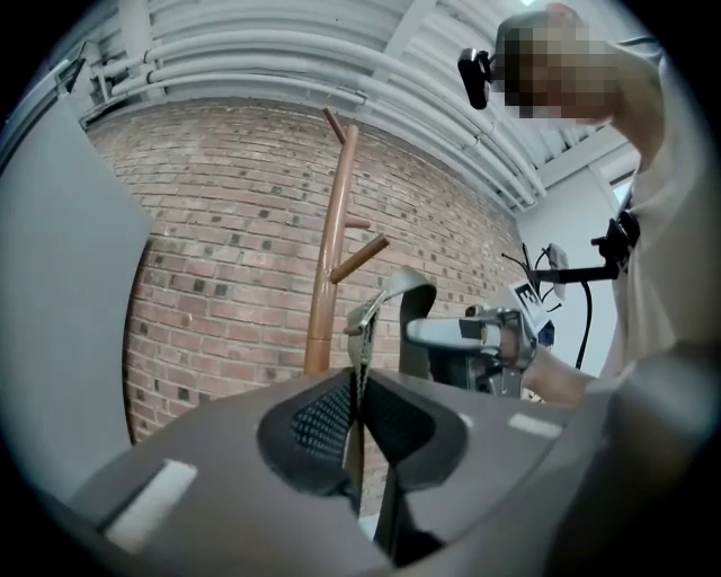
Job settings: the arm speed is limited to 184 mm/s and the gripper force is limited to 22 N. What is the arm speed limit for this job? The arm speed limit is 184 mm/s.
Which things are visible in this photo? A wooden stand with pegs, a brick wall, white ceiling pipes, a strap held by dark gripper fingers, and a person wearing equipment are visible.
When you look at this picture and think about how far things are from the camera, which would you say is nearer, the surface at <432, 312> or the rack seen at <327, 269>? rack seen at <327, 269>
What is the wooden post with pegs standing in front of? A brick wall
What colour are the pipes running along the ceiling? White
